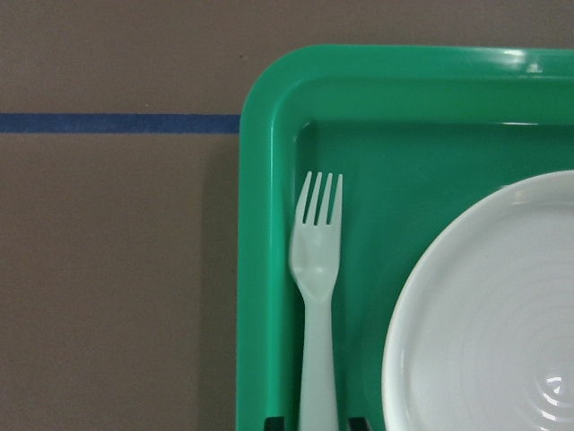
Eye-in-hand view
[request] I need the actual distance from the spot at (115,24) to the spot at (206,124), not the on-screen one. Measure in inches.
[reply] I'd say 2.7 in.
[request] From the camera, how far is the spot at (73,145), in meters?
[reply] Estimated at 0.203 m.
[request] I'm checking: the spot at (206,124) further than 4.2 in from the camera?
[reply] yep
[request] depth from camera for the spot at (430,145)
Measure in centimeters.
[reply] Depth: 20.3 cm.
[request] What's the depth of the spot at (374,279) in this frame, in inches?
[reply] Roughly 7.8 in from the viewpoint.
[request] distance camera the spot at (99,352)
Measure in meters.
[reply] Roughly 0.198 m from the viewpoint.
